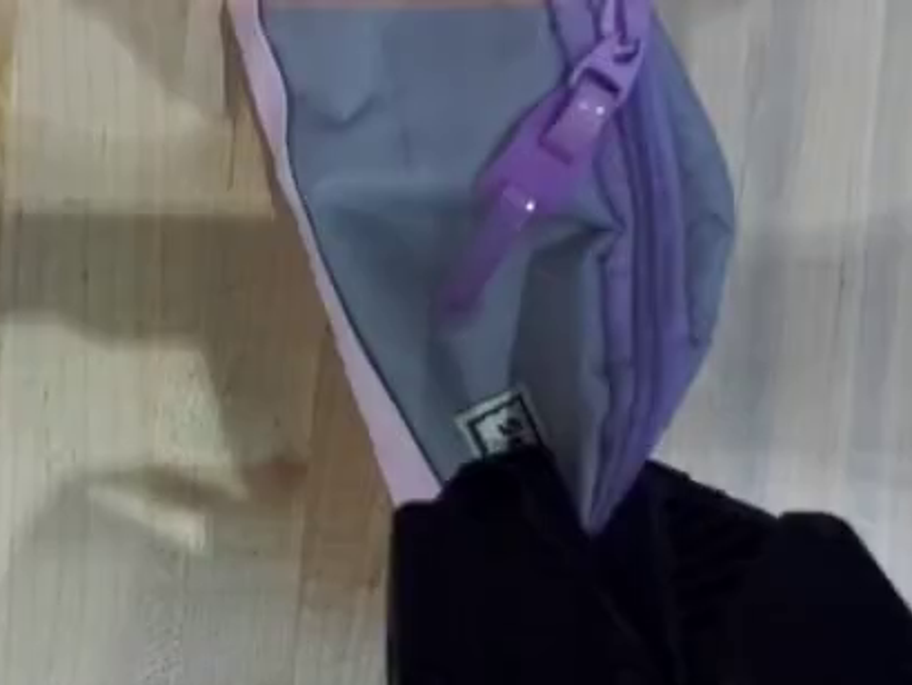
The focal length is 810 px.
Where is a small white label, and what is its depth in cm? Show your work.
Location: (499, 423)
Edges: (468, 442), (533, 413)
Apparent size = sqrt((533 - 468)^2 + (442 - 413)^2) = 71 px
Actual size: about 1.7 cm
Distance = focal length * actual size / apparent size = 810 * 1.7 / 71 = 19.4 cm
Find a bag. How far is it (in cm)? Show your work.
Location: (503, 176)
Edges: (321, 292), (725, 175)
Apparent size = sqrt((725 - 321)^2 + (292 - 175)^2) = 421 px
Actual size: about 9.3 cm
Distance = focal length * actual size / apparent size = 810 * 9.3 / 421 = 17.9 cm
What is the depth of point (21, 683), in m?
0.23
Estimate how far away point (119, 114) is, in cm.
23.0
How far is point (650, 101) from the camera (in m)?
0.17
